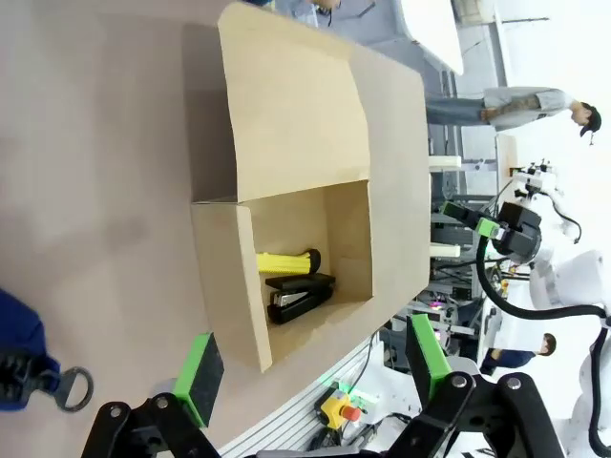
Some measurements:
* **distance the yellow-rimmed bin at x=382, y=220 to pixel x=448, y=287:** not in the image
* **yellow knife position in the image:** x=287, y=260
